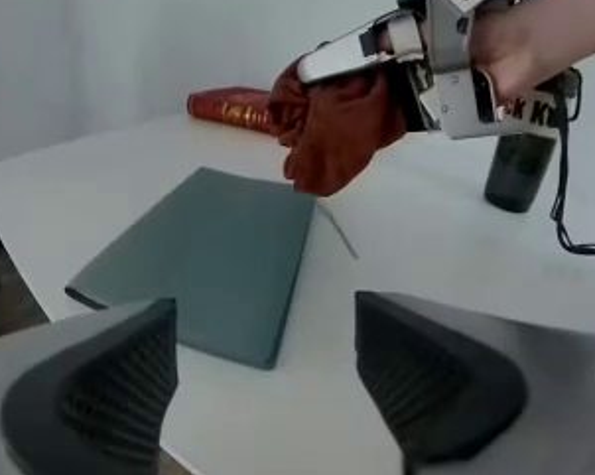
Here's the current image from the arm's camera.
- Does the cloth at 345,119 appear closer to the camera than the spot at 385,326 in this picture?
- No
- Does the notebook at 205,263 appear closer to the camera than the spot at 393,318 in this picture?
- No
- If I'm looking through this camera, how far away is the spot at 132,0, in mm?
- 680 millimetres
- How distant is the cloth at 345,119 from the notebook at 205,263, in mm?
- 162 millimetres
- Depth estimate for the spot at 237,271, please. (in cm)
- 23.2 centimetres
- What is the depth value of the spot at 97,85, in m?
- 0.936 metres
